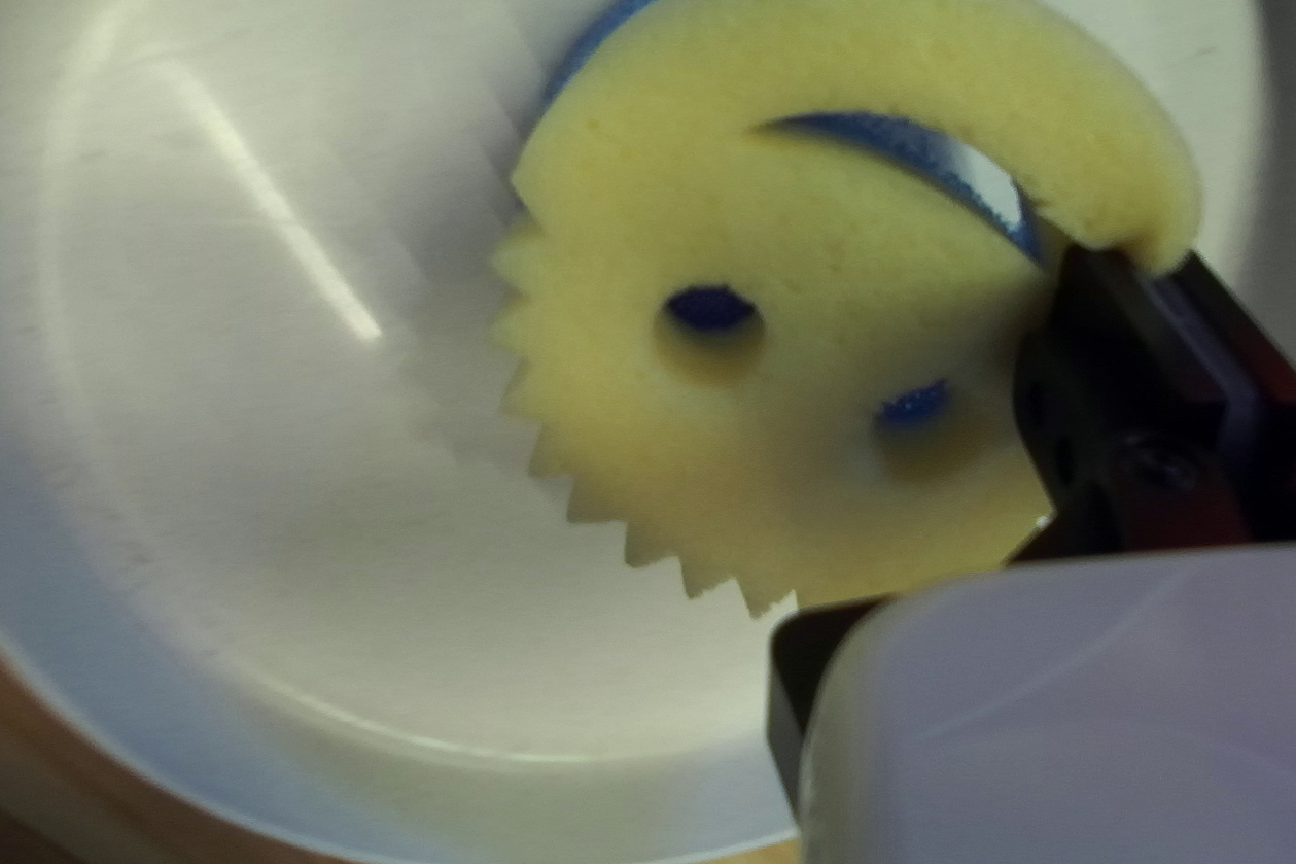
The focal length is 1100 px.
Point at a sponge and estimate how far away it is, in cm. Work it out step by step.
Location: (810, 206)
Endpoints: (539, 122), (1010, 378)
Apparent size = sqrt((1010 - 539)^2 + (378 - 122)^2) = 536 px
Actual size ≈ 7.4 cm
Distance from the camera = focal length * actual size / apparent size = 1100 * 7.4 / 536 = 15.2 cm
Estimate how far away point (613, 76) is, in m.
0.134
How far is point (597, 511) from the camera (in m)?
0.166
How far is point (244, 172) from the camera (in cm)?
16.7
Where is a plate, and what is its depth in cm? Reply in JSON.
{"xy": [215, 577], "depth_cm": 19.4}
